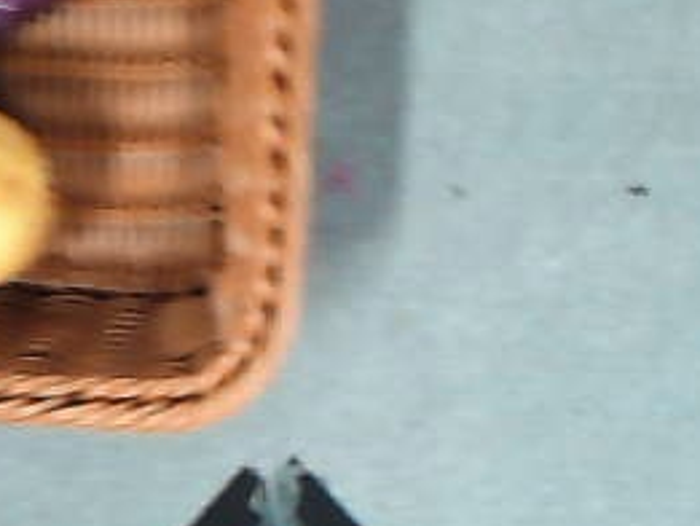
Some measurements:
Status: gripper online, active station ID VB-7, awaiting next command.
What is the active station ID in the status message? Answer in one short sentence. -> The active station ID is VB-7.
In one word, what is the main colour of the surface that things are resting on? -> Blue
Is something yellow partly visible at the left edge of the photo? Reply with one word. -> Yes
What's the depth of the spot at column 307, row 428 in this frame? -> approximately 378 mm
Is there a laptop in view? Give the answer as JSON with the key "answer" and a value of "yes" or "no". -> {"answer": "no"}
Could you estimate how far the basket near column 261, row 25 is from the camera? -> approximately 322 mm
